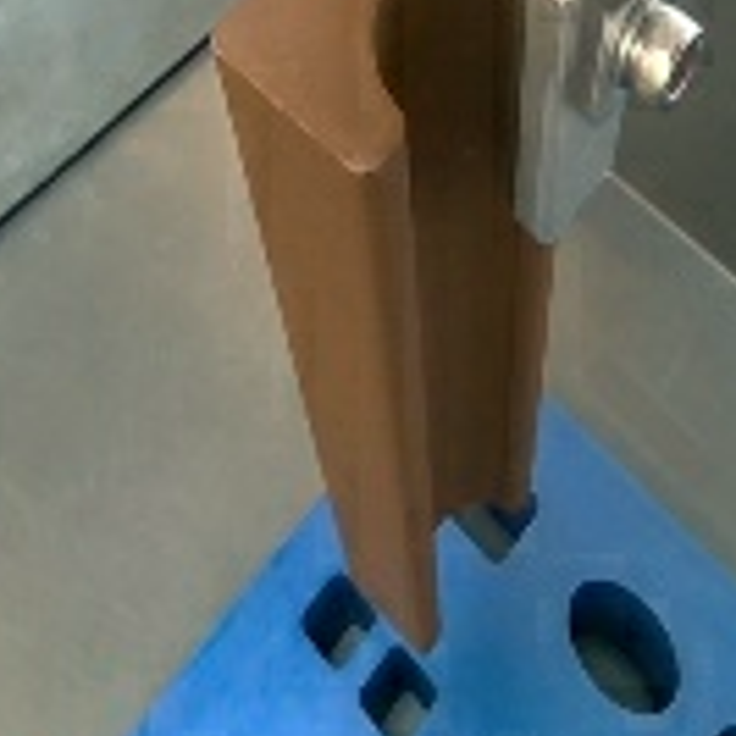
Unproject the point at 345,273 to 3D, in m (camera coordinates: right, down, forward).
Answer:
(-0.003, -0.010, 0.124)

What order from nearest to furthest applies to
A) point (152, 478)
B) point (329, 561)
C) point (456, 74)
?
point (456, 74), point (329, 561), point (152, 478)

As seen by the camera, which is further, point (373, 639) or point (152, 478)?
point (152, 478)

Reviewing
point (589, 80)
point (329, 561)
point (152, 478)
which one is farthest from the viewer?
point (152, 478)

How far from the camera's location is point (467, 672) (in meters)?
0.33

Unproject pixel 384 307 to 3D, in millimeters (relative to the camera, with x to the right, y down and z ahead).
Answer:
(3, -7, 124)

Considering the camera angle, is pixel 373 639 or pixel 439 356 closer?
pixel 439 356

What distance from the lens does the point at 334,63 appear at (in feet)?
0.36

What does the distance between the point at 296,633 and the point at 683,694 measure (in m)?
0.15

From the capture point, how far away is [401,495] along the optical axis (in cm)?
16.3

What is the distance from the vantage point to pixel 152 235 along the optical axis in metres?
0.49

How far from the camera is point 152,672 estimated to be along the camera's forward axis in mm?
394

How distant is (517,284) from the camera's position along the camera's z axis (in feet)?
0.56

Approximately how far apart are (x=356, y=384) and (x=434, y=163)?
31mm

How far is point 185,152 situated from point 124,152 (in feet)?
0.12

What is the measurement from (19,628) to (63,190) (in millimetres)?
194

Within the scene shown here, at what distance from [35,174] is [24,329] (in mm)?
77

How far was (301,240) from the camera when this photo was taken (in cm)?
12.7

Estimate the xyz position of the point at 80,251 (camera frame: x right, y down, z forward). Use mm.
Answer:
(-159, -49, 491)

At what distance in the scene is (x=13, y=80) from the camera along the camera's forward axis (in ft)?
1.63

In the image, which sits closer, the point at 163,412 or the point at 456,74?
the point at 456,74

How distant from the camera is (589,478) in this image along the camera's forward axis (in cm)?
35.0

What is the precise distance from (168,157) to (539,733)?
0.33 meters
